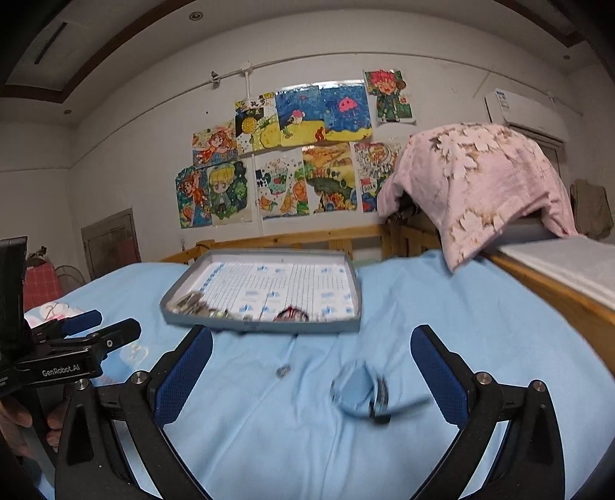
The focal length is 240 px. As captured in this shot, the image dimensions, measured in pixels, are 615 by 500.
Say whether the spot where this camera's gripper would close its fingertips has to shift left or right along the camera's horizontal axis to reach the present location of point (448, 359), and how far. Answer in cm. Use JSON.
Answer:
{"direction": "right", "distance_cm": 5.1}

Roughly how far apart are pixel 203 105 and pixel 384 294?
4.861 feet

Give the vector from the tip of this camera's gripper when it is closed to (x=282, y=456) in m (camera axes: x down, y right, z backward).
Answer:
(0.132, -0.024, -0.020)

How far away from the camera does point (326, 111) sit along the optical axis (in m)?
1.087

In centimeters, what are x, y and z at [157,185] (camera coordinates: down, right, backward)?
(-48.7, -100.5, -128.1)

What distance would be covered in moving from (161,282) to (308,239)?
33.07 inches

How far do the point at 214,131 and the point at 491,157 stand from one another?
4.446 ft

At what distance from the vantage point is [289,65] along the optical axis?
1.033 metres

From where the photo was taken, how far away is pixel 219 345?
0.330 meters

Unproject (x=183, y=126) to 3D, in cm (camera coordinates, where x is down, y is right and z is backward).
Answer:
(-84.5, -79.6, -117.3)

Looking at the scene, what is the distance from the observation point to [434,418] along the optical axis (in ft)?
0.450

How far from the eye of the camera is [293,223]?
125.1 cm

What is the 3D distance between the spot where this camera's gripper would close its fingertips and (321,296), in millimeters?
313

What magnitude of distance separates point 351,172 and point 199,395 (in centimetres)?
116.6

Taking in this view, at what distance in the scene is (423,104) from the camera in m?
1.009

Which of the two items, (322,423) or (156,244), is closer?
(322,423)

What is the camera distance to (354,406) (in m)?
0.190

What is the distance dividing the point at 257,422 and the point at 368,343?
0.175 metres

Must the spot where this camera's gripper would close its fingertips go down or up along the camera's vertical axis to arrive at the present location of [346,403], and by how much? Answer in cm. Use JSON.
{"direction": "down", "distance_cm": 10.3}

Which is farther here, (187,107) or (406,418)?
(187,107)

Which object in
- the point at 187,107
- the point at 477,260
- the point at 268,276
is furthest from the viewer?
the point at 187,107

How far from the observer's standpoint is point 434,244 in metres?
0.703

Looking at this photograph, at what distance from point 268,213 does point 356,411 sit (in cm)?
116.8

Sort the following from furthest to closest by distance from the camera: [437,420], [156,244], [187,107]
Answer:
1. [156,244]
2. [187,107]
3. [437,420]

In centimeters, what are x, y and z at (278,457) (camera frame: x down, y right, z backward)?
(16.9, -2.6, -14.9)

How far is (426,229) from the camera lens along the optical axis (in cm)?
80.2
